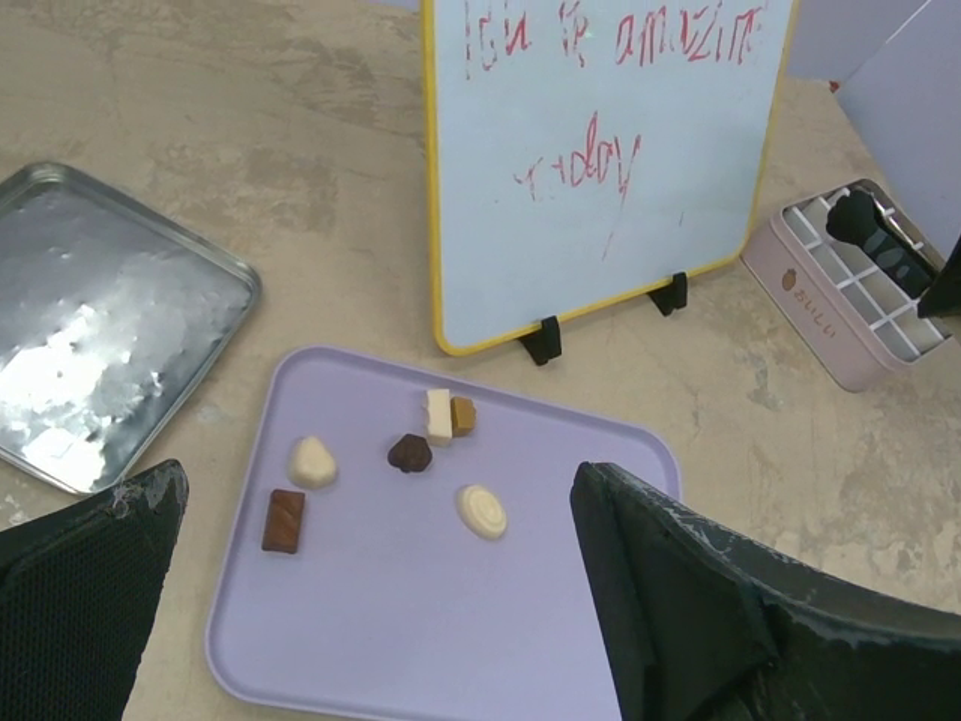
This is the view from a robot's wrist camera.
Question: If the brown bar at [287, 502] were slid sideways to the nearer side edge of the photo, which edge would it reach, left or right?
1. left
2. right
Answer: 1

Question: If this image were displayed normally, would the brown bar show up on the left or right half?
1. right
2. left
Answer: 2

